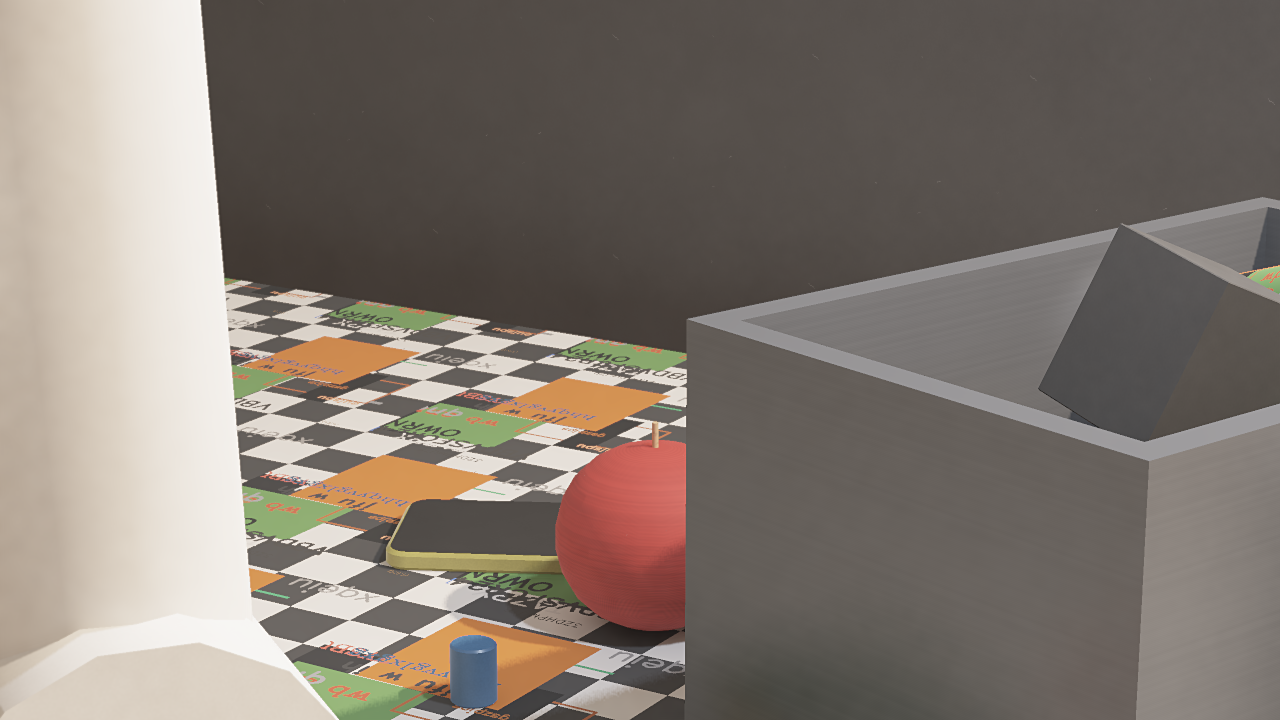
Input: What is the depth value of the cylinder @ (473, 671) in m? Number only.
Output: 1.041
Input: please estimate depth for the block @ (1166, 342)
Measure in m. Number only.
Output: 0.925
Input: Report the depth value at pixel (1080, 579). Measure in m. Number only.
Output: 0.809
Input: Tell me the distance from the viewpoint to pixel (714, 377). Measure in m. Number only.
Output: 0.924
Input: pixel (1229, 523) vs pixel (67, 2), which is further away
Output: pixel (1229, 523)
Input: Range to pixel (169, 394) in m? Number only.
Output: 0.596
